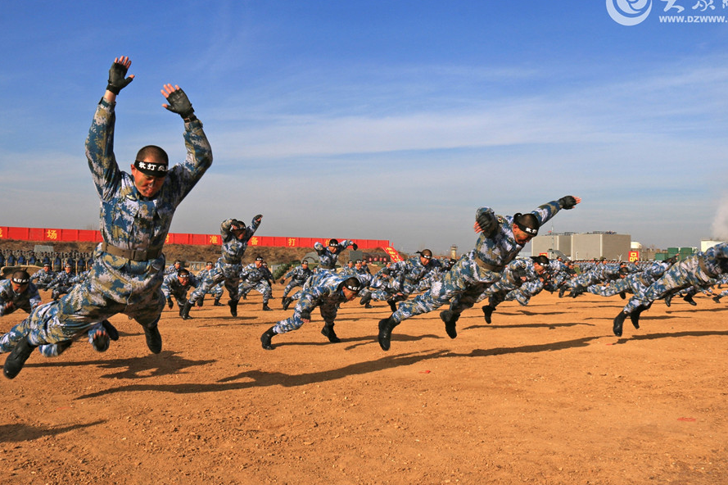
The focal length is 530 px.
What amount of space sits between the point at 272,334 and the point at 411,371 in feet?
8.73

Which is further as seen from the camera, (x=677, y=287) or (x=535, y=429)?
(x=677, y=287)

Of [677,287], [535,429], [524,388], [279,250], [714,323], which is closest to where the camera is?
[535,429]

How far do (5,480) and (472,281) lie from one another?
19.2 ft

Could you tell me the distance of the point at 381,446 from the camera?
430cm

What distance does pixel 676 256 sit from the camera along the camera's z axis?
39.9ft

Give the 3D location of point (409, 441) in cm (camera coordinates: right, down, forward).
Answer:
(37, 165, 441)

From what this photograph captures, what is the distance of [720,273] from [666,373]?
3.55 m

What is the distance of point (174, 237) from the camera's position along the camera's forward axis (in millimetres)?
50932

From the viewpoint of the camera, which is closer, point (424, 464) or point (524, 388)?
point (424, 464)

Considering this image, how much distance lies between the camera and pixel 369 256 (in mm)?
45387

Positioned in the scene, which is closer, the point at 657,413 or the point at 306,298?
the point at 657,413

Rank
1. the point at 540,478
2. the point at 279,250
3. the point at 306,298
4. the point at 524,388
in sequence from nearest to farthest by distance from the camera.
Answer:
1. the point at 540,478
2. the point at 524,388
3. the point at 306,298
4. the point at 279,250

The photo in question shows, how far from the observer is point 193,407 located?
17.6ft

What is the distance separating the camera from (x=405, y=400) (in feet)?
18.7

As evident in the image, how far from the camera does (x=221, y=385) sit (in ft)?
21.0

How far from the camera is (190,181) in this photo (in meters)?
4.83

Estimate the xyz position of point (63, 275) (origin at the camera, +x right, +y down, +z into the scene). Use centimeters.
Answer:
(-1193, 132, 2079)

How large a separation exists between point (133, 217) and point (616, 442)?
443 centimetres

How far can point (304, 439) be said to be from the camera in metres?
4.48

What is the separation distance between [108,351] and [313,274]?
355 centimetres

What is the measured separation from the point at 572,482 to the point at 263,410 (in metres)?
2.94

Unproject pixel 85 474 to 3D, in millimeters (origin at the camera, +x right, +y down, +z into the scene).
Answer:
(-1933, 1611, 3661)
